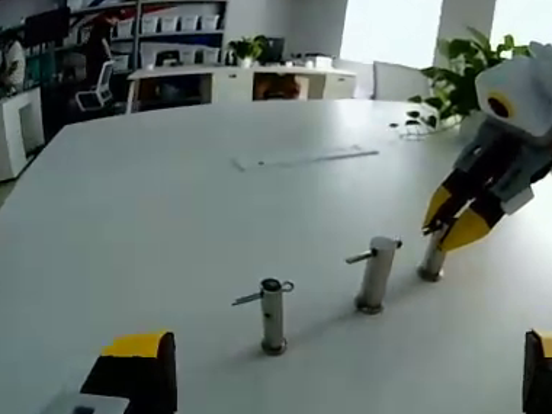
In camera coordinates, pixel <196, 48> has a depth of 4.58 m.
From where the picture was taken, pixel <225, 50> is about 4.76 m away.
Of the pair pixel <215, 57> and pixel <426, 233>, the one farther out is pixel <215, 57>.
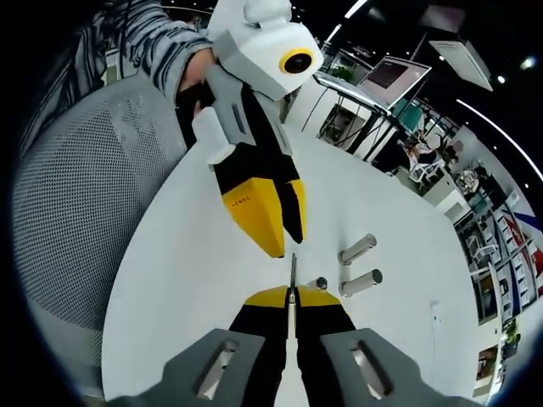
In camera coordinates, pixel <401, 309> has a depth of 0.23 m.
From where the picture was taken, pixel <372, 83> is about 0.53 m away.
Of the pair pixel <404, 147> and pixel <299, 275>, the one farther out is pixel <404, 147>.
